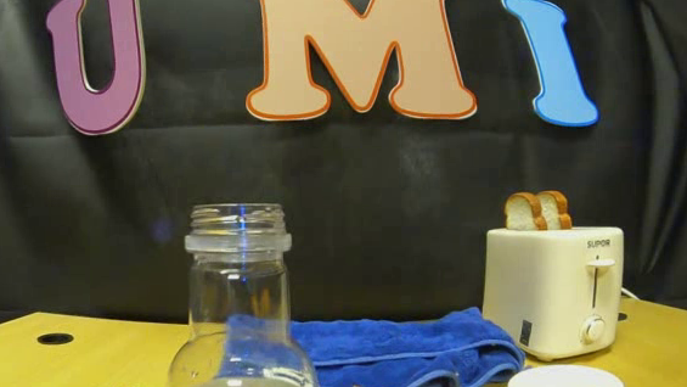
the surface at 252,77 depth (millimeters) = 553
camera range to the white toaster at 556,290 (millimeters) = 401
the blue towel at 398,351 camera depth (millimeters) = 371
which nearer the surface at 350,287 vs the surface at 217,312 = surface at 217,312
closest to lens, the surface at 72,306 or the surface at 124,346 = surface at 124,346
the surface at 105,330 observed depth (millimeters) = 496
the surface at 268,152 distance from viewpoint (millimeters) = 566
